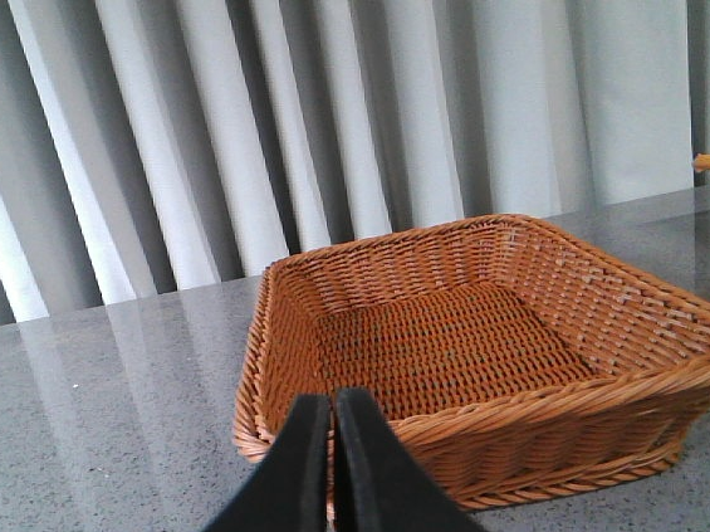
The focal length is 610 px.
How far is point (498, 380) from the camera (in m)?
0.394
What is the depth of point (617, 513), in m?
0.279
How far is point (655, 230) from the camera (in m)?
0.659
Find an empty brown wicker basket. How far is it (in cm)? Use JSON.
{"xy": [646, 376], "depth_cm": 25.9}
